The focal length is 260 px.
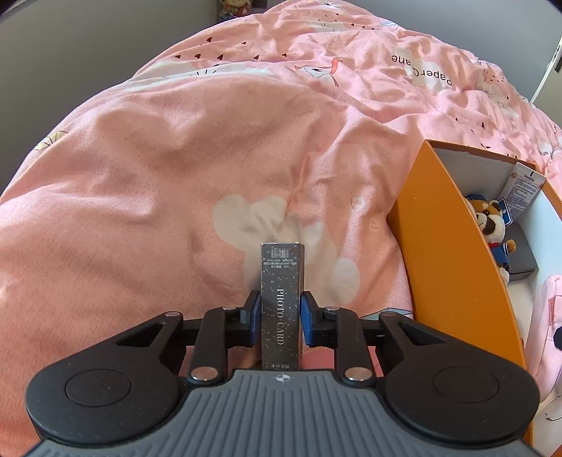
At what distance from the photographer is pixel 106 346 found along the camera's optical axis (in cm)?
6.1

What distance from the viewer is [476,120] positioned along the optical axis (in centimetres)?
40.1

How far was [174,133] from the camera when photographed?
202 millimetres

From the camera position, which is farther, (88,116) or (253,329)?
(88,116)

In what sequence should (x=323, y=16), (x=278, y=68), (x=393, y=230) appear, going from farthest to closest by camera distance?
(x=323, y=16), (x=278, y=68), (x=393, y=230)

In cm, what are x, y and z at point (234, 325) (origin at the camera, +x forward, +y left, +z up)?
(10.4, 2.0, -3.8)

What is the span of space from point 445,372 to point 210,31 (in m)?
0.631

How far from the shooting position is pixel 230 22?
1.476ft

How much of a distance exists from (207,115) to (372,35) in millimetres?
538

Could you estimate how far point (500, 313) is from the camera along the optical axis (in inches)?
4.48

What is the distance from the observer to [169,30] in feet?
3.830

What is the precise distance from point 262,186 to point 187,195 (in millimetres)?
71

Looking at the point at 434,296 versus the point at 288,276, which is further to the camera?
the point at 434,296

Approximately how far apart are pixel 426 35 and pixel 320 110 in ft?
3.147

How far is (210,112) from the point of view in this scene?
0.218m

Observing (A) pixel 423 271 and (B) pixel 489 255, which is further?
(A) pixel 423 271

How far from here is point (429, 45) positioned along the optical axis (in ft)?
1.637

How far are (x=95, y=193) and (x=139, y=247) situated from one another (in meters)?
0.059

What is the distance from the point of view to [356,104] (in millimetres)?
333

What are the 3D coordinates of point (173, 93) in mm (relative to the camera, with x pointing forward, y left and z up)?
(213, 106, 138)

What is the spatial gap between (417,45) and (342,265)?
0.644 meters

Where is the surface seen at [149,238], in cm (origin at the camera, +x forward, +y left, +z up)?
(15.0, 8.3, -0.2)

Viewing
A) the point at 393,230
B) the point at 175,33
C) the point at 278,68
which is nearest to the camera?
the point at 393,230
